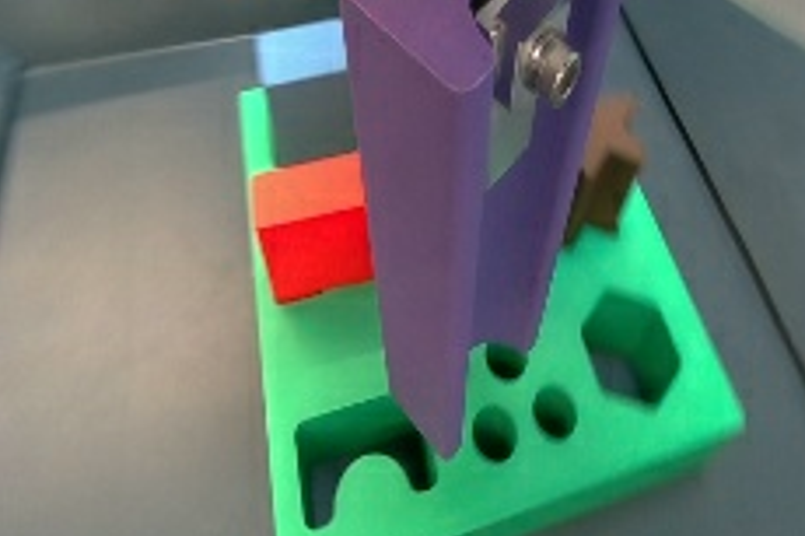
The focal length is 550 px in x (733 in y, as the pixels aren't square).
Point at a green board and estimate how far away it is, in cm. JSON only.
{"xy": [393, 506], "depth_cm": 24.6}
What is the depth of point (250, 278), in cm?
34.9
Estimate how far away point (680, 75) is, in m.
0.429
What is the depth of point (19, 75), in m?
0.415
